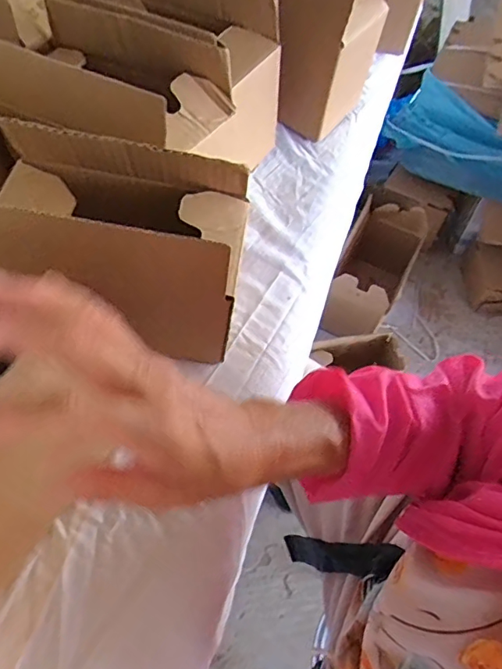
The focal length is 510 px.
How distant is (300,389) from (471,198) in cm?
110.4

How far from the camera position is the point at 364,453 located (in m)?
0.30

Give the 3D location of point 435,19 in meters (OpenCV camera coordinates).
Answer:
(0.634, -1.076, 1.803)

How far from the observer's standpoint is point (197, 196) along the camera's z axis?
0.38 meters

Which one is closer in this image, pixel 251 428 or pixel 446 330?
pixel 251 428

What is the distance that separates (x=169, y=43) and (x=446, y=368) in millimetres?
333

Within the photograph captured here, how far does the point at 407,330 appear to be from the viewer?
1.29m

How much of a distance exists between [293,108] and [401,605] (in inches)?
20.30

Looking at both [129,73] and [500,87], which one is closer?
[129,73]

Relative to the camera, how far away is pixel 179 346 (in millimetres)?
451

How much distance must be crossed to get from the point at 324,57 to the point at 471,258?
2.918 ft

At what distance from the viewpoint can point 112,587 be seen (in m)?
0.36

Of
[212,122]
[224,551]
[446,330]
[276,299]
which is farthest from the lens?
[446,330]

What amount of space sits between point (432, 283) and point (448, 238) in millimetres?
136

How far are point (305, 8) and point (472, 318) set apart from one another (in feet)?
3.29

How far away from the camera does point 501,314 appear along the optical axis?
1372 millimetres

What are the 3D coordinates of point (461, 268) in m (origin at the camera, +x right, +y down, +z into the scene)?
(0.536, -0.165, 1.294)

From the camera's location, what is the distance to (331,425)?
29.3cm

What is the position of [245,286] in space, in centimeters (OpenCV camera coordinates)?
(-0.5, -4.6, 50.1)

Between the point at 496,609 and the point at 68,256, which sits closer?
the point at 496,609

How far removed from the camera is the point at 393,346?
1.07 m

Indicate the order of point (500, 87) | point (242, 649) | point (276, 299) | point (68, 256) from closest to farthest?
point (68, 256) → point (276, 299) → point (242, 649) → point (500, 87)

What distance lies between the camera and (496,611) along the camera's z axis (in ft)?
0.81
